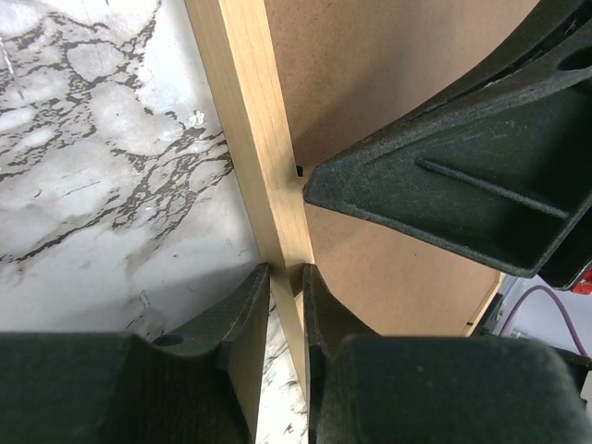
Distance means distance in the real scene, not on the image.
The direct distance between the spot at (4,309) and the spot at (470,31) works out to 24.7cm.
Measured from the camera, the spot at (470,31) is 20.7cm away.
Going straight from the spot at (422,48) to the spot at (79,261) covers 17.1cm.
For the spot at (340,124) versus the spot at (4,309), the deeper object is the spot at (340,124).
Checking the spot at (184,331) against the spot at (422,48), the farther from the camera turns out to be the spot at (422,48).
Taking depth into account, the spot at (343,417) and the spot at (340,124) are 12.9cm apart.
